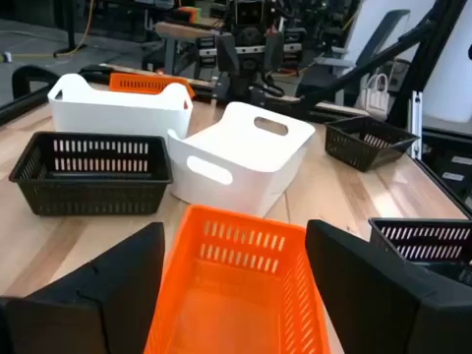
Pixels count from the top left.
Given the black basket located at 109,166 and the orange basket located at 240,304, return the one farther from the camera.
The black basket.
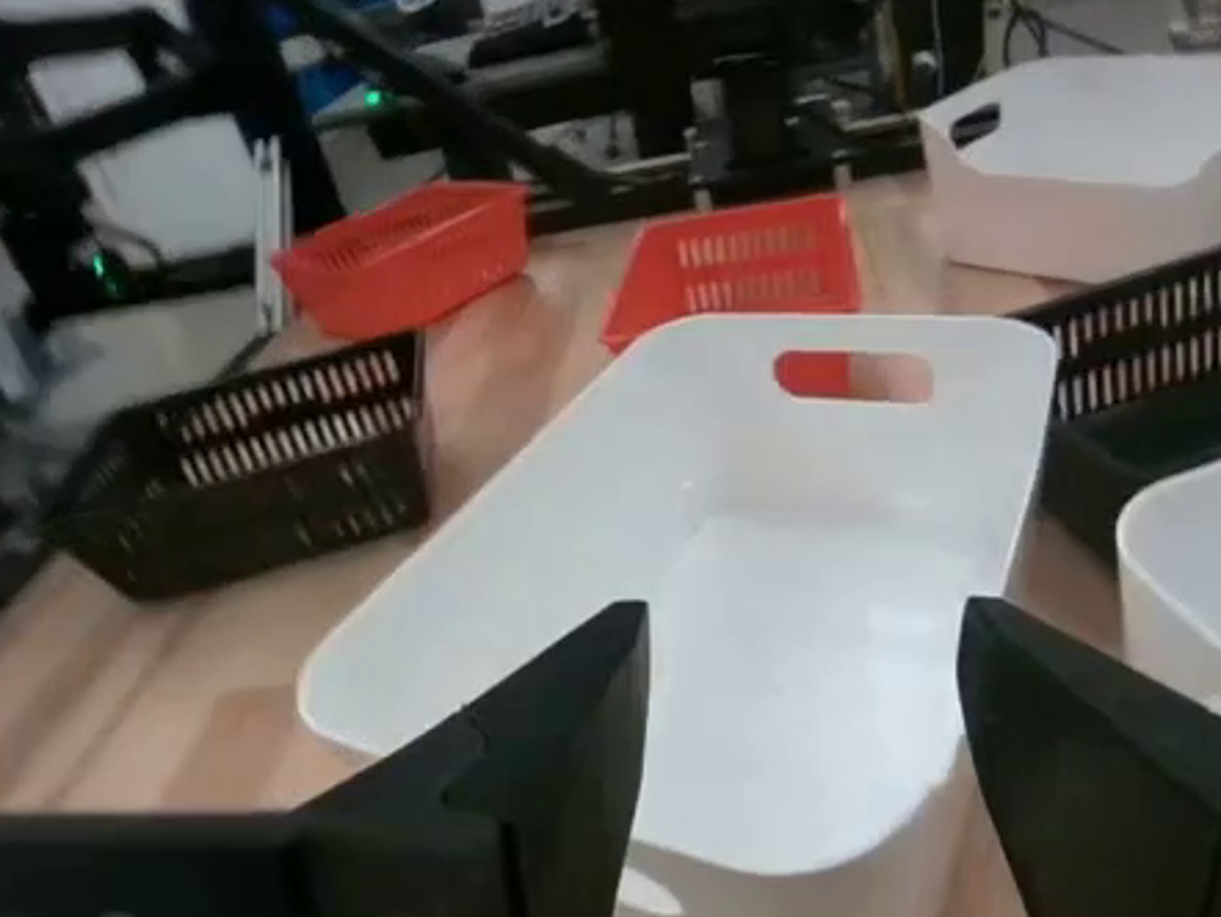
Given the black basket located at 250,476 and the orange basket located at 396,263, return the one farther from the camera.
The orange basket.
